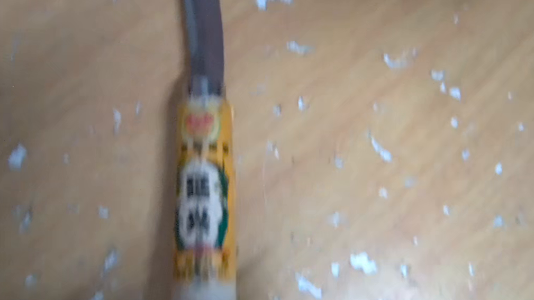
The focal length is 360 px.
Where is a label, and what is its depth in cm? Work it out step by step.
Location: (205, 214)
Edge pixels: (205, 98), (205, 280)
Apparent size = 280 - 98 = 182 px
Real size: about 6.1 cm
Distance = focal length * real size / apparent size = 360 * 6.1 / 182 = 12.1 cm
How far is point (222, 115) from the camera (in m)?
0.131
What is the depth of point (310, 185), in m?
0.147
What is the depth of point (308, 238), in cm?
14.4
